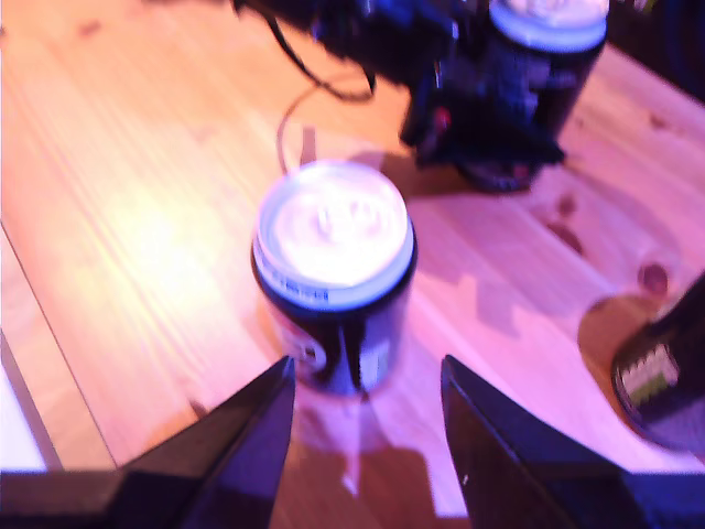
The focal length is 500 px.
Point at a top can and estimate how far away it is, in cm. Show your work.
Pixel: (334, 239)
Edges: (256, 235), (412, 235)
Size in pixels = 412 - 256 = 156 px
True size ≈ 5.6 cm
Distance = focal length · true size / size in pixels = 500 · 5.6 / 156 = 17.9 cm
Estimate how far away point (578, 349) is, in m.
0.273
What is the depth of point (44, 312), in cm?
28.6
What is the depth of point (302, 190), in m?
0.187
